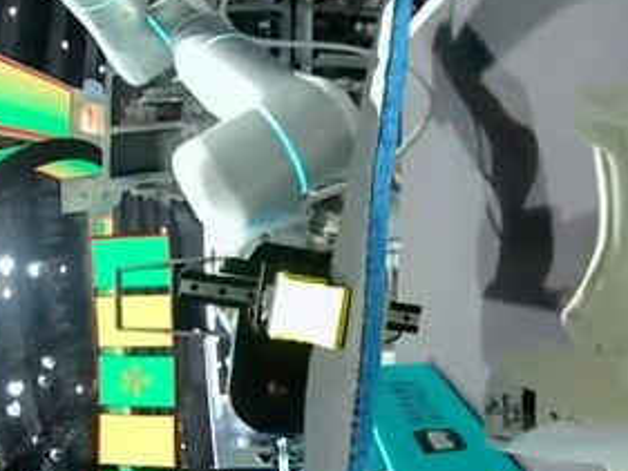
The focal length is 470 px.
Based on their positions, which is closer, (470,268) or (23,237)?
(470,268)

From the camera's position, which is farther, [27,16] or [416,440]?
[27,16]

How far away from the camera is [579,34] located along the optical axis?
0.346 m

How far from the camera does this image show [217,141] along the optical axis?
41.1 cm

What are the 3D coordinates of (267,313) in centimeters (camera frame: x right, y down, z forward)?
(-2.5, 4.0, 24.5)

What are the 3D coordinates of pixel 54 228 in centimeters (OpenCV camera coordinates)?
(-394.2, -25.8, 648.0)

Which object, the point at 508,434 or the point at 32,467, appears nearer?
the point at 508,434

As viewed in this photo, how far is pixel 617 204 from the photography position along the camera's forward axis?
21.0 centimetres

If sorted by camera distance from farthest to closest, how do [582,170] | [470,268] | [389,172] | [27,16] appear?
[27,16] > [470,268] > [582,170] > [389,172]

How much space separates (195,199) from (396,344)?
2.231 ft

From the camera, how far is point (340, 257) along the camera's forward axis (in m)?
0.186

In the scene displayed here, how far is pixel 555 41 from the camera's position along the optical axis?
1.269 ft

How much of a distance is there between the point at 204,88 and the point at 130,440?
290.57 inches

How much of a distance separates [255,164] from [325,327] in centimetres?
26.4

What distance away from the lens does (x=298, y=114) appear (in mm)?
417

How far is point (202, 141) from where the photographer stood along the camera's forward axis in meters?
0.415

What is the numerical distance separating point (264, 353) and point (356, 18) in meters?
2.477

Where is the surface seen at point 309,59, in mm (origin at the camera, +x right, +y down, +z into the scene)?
(-32, -897, 2280)

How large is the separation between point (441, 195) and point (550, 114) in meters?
0.329

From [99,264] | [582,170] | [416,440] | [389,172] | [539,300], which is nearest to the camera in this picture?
[389,172]

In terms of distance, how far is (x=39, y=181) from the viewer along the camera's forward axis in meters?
6.121

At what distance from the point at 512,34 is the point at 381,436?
493mm

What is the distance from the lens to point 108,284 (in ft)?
21.606
